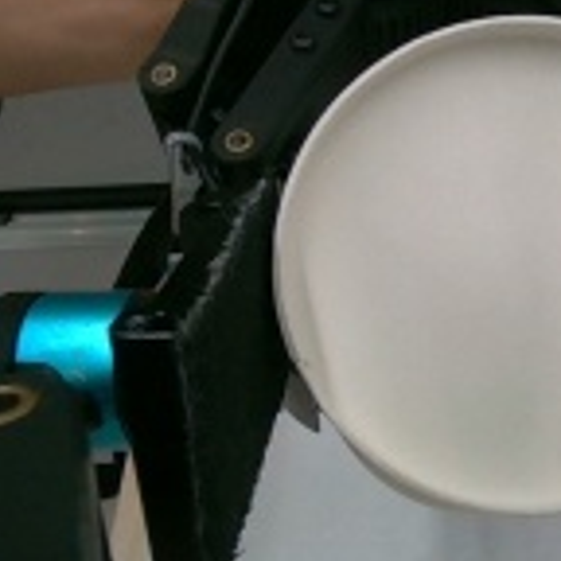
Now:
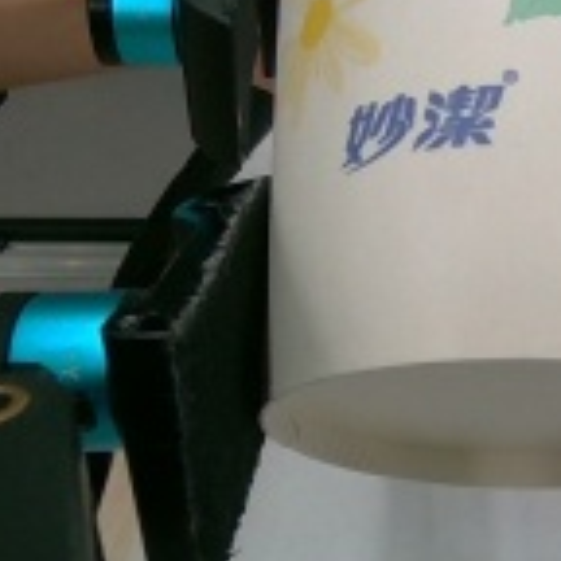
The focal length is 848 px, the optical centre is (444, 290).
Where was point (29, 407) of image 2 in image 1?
on the gripper
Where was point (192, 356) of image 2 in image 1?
on the gripper
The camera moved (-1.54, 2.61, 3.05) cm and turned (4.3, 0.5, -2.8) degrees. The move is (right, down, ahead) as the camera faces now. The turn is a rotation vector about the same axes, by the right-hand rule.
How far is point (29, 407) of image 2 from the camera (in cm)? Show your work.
Match in image 1: it moves with the camera, so can't triangulate
Depth ≈ 7.2 cm
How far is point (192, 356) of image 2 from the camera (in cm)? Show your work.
Match in image 1: it moves with the camera, so can't triangulate
Depth ≈ 7.7 cm
